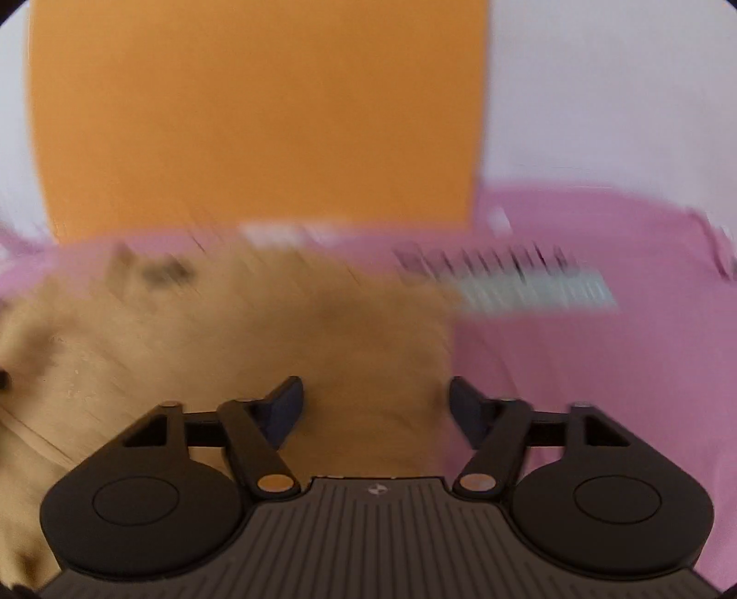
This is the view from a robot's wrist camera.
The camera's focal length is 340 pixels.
Is the camera more than 45 cm away from point (203, 368)? (Y/N)
Answer: N
Could you figure out which of point (397, 43) and point (501, 206) is farther away?
Answer: point (501, 206)
Of point (588, 216) and point (570, 84), which sits deeper in the scene?
Answer: point (588, 216)
Let me know the depth of point (435, 250). A rough figure will do.
Answer: 30 cm
Please determine how far apart point (588, 216) and point (608, 315) are. A rough figure will do.
Answer: 16 cm
Give me the range from the camera to point (608, 315). A rough figure will do.
Answer: 23 cm
